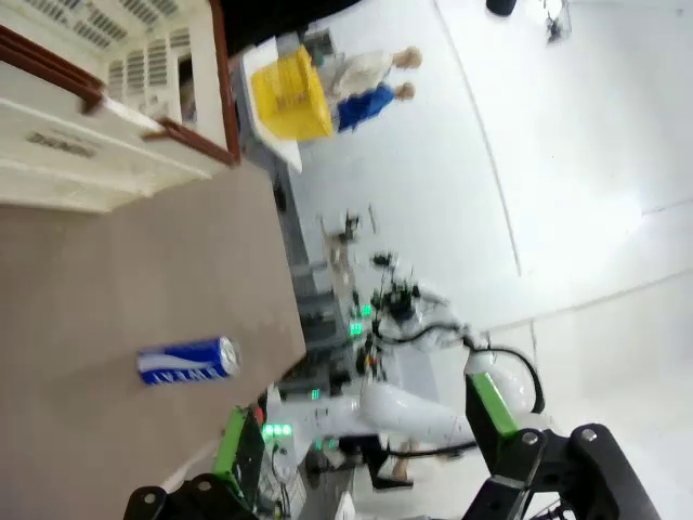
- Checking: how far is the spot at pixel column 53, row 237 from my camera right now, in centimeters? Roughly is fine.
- Approx. 33 centimeters.
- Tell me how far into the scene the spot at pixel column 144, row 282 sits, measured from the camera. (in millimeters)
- Approx. 487 millimeters.
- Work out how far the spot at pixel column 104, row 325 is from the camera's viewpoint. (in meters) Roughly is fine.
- Approx. 0.39 meters.
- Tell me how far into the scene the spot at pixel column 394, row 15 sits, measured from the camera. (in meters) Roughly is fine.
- Approx. 4.14 meters.
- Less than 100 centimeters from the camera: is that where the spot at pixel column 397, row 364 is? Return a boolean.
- False
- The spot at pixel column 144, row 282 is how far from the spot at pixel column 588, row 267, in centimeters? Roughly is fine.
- Approx. 476 centimeters.
